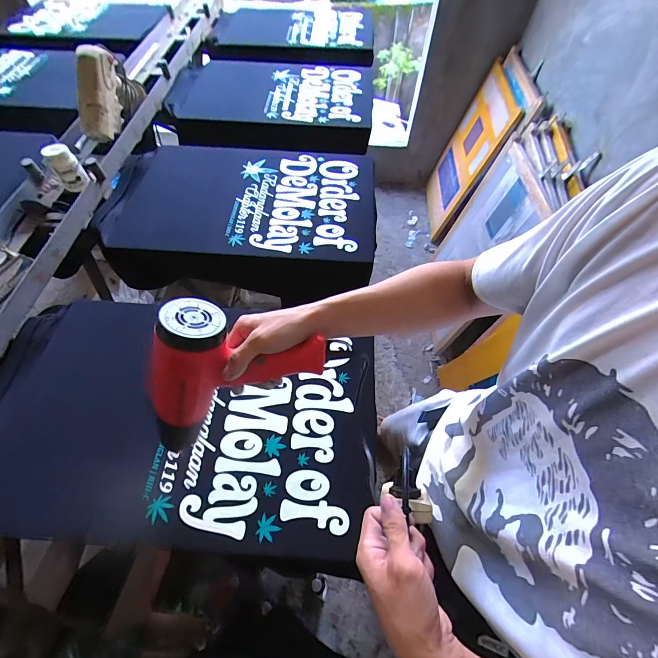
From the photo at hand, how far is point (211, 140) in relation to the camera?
1106 mm

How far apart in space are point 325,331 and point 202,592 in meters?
1.217

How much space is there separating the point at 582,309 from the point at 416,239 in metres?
1.942

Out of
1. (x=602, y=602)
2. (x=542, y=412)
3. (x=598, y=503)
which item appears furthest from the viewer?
(x=542, y=412)

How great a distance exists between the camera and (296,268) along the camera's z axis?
790 mm

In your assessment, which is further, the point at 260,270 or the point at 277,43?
the point at 277,43

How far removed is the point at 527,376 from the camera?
29.7cm

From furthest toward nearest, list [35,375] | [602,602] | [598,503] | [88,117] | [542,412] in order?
1. [88,117]
2. [35,375]
3. [542,412]
4. [598,503]
5. [602,602]

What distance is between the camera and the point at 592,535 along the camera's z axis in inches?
8.74

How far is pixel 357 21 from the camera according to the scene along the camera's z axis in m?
1.487

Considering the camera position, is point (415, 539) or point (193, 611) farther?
point (193, 611)

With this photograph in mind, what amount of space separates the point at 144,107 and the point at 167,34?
693 millimetres

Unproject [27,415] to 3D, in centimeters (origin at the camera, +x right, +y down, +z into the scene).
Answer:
(-59.9, 17.2, 65.7)

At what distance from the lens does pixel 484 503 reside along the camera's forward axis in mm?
361

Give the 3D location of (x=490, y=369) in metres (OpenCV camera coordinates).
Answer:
(0.555, 0.141, 1.140)

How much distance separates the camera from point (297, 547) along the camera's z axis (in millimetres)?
473

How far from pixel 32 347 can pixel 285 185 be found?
2.191 ft

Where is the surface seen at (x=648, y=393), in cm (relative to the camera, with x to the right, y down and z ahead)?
(19.2, 3.9, 19.8)

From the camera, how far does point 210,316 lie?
36.1cm

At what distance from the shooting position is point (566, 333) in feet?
0.855

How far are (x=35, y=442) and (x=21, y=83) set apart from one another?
138.7cm

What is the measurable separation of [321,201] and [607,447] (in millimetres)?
762

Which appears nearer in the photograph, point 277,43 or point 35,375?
point 35,375
